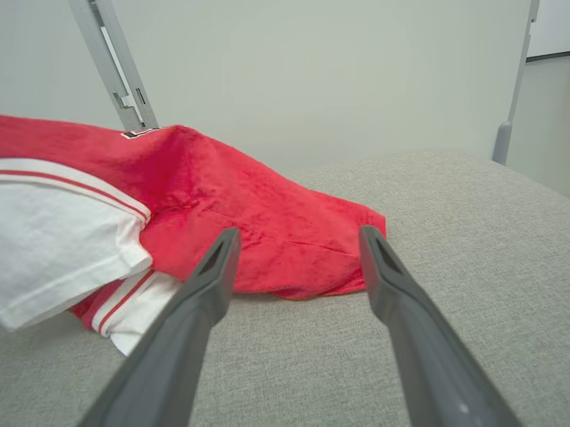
Q1. What's the depth of the point at (x=228, y=407) in this frame?
A1. 0.18m

Q2. Who's closer to the camera, the point at (x=493, y=233) or the point at (x=476, y=108)?
A2. The point at (x=493, y=233)

Q3. Of the two, the point at (x=364, y=155) and the point at (x=113, y=54), which is closest to the camera?
A3. The point at (x=113, y=54)

Q4. So how far away from us is the point at (x=367, y=136) in this picture?
A4. 0.81m

Q5. Tell me the distance from the viewpoint to the point at (x=24, y=383).
A5. 0.22m

Q6. Using depth, how far is the point at (x=228, y=407) from the point at (x=367, y=136)?
A6. 0.76m

